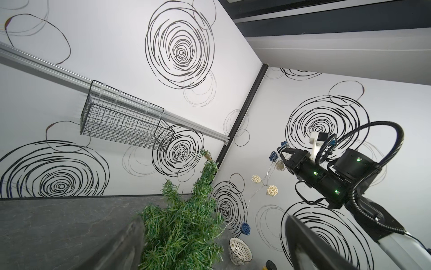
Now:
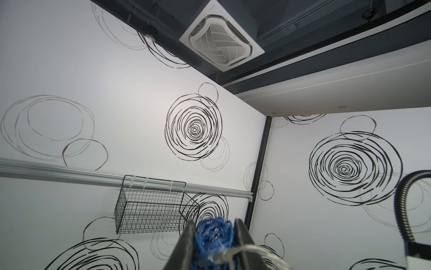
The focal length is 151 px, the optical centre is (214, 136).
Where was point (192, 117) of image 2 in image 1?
[180, 35]
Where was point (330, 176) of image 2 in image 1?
[304, 133]
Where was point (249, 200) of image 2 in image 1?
[224, 144]
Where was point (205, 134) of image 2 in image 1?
[192, 62]
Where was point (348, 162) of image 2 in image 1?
[324, 123]
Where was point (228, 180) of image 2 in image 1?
[209, 119]
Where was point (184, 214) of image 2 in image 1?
[159, 140]
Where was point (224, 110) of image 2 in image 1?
[219, 39]
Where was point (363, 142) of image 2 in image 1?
[344, 107]
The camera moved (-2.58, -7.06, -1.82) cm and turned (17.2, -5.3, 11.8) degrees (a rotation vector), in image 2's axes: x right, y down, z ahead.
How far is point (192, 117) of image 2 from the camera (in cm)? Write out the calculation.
Same point in image 1: (180, 35)
Lens distortion: small, but non-square pixels can throw off triangulation
Estimated depth ≈ 74.7 cm
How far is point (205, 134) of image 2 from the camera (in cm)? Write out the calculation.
Same point in image 1: (192, 62)
Lens distortion: small, but non-square pixels can throw off triangulation
Estimated depth ≈ 79.6 cm
